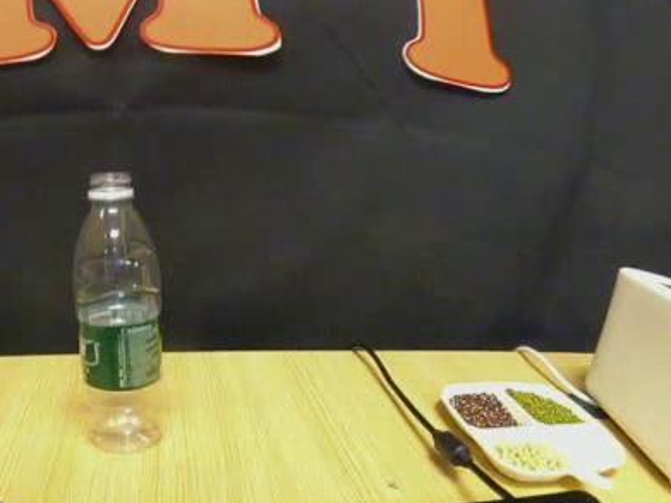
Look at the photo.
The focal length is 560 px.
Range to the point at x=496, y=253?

30.5 inches

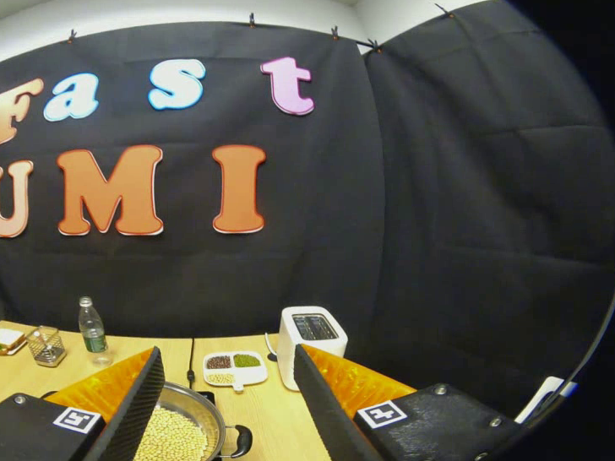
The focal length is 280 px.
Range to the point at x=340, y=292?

39.5 inches

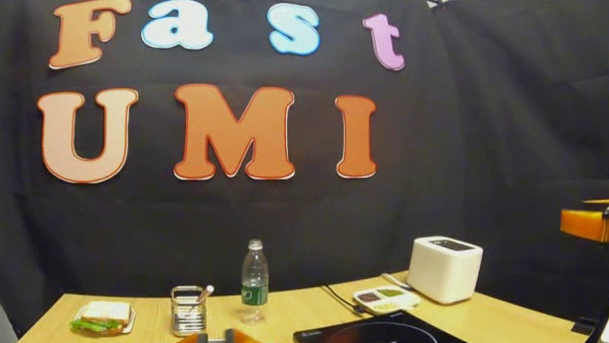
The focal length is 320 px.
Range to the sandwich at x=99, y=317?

18.9 inches

